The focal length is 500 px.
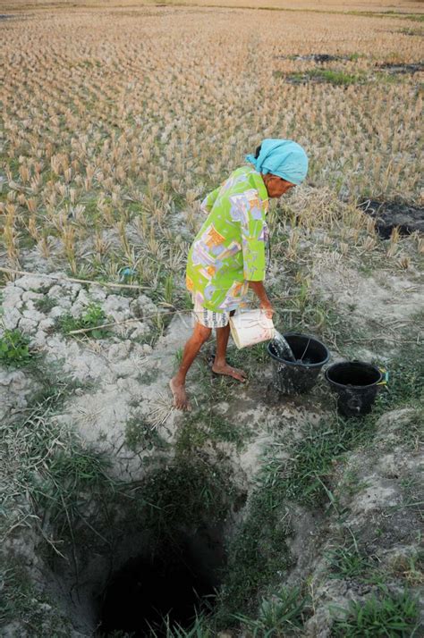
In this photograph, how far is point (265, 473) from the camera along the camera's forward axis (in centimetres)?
283

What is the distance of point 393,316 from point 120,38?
15010mm

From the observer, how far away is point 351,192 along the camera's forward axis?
18.9 feet

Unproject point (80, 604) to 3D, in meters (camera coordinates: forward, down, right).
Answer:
(2.95, 1.69, -0.78)

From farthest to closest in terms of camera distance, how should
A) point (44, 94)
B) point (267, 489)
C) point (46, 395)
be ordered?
point (44, 94)
point (46, 395)
point (267, 489)

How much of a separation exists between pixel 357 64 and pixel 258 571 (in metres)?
12.9

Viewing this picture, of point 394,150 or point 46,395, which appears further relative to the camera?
point 394,150

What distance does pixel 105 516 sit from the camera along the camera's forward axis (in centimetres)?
306

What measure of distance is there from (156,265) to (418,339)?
2.23 metres

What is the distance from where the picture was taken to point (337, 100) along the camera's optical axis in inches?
368

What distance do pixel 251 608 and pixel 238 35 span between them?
700 inches

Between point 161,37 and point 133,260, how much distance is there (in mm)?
14382

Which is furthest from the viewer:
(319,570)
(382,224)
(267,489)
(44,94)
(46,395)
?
(44,94)

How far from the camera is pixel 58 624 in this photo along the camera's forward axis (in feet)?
7.99

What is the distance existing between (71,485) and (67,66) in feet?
37.2

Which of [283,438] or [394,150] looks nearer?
[283,438]

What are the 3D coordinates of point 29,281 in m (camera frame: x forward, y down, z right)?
(4.08, -0.31, -1.49)

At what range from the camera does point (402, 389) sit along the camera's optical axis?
323 cm

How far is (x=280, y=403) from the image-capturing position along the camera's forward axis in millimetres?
3182

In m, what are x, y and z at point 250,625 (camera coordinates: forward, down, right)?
(2.18, 1.33, 0.17)

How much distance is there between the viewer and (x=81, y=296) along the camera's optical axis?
3.95 meters

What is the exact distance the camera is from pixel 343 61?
12906mm

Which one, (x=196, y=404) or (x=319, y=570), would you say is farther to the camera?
(x=196, y=404)
